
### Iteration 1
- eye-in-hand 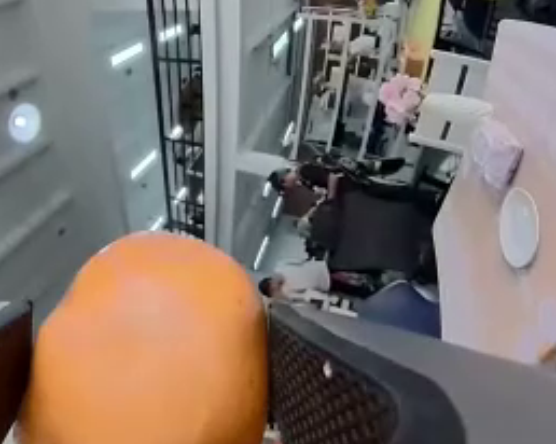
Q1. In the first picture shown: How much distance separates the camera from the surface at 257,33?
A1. 4.16 metres


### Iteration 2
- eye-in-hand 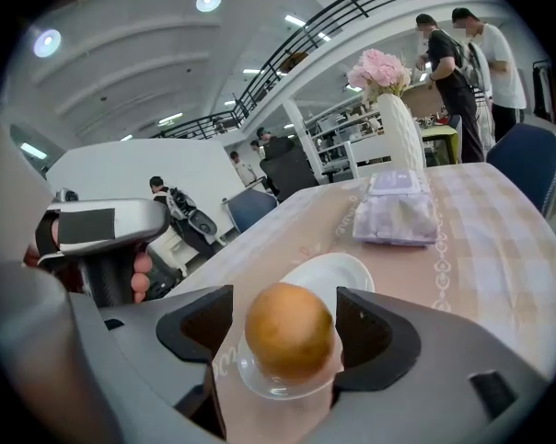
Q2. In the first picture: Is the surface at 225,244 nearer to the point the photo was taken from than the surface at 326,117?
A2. No

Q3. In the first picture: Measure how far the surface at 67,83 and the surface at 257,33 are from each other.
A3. 3.16 metres

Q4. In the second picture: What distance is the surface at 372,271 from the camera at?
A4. 0.14 metres

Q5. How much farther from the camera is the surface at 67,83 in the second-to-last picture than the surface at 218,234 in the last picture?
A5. 1.48 metres

